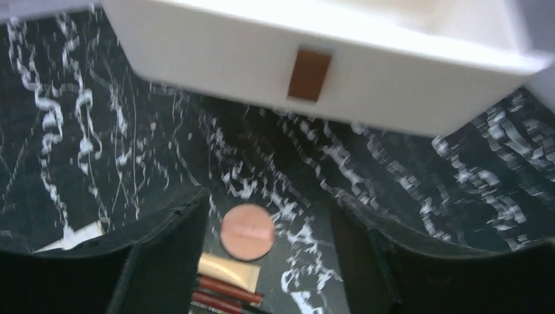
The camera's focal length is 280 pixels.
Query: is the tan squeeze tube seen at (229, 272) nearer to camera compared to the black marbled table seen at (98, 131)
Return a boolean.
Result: True
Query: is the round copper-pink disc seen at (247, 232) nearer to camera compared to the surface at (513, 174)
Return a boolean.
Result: True
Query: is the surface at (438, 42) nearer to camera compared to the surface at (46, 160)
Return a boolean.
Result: True
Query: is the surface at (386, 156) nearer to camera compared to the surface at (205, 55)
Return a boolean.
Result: False
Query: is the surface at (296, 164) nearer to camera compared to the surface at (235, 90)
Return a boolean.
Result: False
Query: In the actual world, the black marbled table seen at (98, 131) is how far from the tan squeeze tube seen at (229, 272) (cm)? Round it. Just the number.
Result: 24
